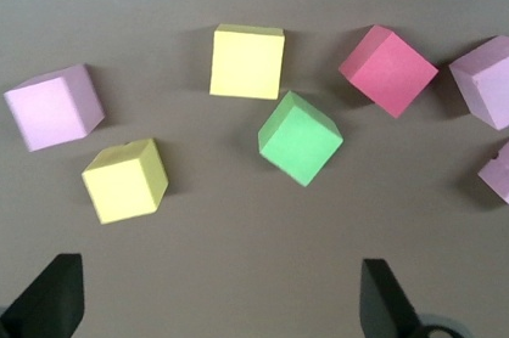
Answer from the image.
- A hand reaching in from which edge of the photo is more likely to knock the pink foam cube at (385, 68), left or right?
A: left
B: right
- B
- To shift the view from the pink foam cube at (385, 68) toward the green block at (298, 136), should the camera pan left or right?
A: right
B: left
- B
